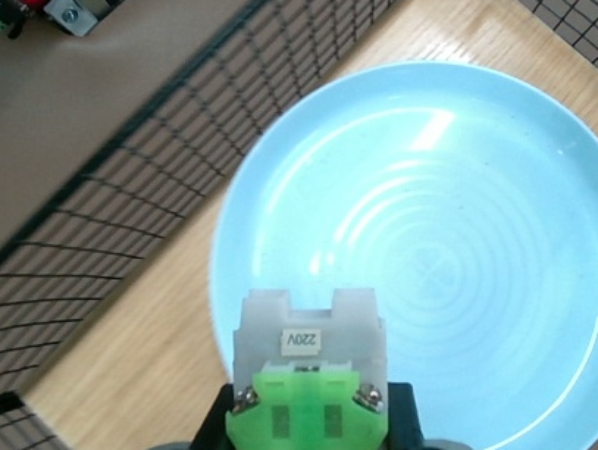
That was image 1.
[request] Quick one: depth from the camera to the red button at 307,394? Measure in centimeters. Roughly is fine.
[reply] Roughly 13 centimetres
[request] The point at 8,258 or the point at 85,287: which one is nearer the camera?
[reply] The point at 8,258
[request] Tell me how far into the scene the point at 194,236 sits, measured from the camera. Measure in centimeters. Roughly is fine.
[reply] Roughly 26 centimetres
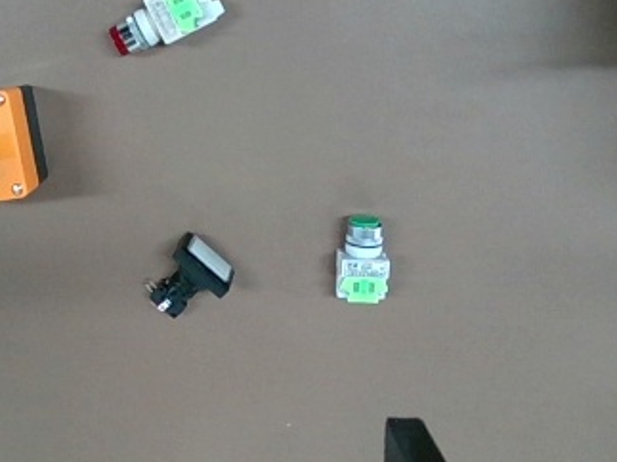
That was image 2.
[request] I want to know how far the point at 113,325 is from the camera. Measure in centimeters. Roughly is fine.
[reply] Roughly 60 centimetres
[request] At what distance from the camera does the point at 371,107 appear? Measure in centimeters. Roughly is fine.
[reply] Roughly 58 centimetres
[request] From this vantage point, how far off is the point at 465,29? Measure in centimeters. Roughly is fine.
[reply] Roughly 57 centimetres
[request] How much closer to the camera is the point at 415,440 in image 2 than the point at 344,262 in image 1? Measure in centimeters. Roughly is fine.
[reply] 11 centimetres
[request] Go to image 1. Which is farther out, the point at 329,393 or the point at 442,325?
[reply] The point at 442,325
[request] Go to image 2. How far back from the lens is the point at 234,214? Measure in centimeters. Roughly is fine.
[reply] Roughly 59 centimetres
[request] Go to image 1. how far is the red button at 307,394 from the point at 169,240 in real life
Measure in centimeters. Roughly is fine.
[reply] Roughly 14 centimetres
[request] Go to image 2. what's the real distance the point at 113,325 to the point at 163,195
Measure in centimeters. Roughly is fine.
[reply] Roughly 12 centimetres
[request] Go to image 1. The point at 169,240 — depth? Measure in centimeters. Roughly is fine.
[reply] Roughly 26 centimetres
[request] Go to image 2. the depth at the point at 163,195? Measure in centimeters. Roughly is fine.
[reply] Roughly 58 centimetres
